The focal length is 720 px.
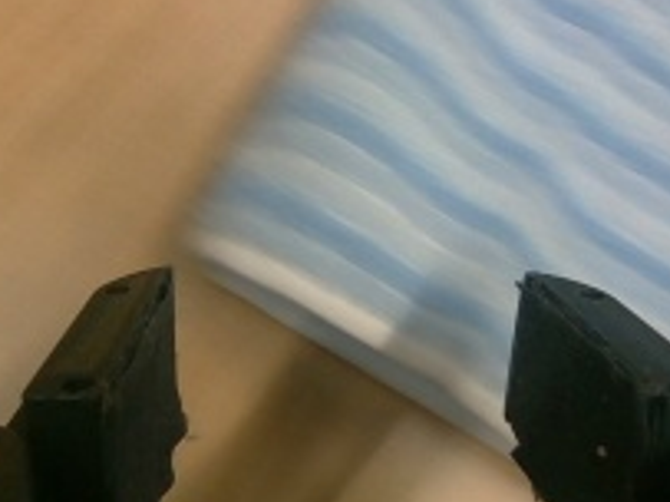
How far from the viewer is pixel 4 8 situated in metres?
0.158

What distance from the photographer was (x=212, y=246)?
14.9 centimetres

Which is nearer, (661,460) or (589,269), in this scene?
(661,460)

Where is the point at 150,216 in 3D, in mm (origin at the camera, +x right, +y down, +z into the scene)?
(-39, -7, 149)

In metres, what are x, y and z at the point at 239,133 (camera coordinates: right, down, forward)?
(-0.021, -0.025, 0.155)

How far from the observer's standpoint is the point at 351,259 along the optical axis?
151 mm

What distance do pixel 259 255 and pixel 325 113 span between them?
0.113 ft

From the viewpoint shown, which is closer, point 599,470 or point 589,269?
point 599,470

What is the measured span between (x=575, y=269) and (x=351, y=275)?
0.156 feet

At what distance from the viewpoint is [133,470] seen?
7.6 centimetres

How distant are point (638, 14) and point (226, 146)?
9.8cm

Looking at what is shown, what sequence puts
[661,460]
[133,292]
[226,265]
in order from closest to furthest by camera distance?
[661,460] → [133,292] → [226,265]

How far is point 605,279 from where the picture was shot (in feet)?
0.508

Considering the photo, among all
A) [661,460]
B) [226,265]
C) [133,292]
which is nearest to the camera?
[661,460]

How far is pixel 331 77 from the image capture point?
6.28 inches

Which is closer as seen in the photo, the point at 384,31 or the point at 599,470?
the point at 599,470

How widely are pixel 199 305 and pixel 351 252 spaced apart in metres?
0.033

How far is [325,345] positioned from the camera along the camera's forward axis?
146 millimetres

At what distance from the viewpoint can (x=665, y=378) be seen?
76 millimetres

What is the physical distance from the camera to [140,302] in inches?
3.58

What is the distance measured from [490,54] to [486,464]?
0.290 ft

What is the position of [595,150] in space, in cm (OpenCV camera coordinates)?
(5.6, -2.1, 16.2)

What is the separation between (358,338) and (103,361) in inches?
3.03
